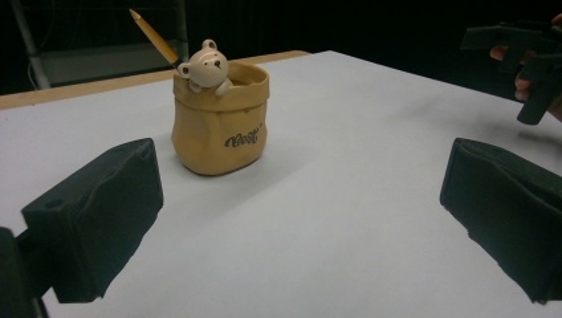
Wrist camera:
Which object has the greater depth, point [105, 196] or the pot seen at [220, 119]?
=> The pot seen at [220, 119].
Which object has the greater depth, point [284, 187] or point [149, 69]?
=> Point [149, 69].
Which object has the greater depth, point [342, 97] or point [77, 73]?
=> Point [77, 73].
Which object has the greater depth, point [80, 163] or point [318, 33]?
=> Point [318, 33].
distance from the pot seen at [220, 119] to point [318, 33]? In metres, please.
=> Around 1.201 m.
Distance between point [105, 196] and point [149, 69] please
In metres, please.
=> Around 1.897 m.
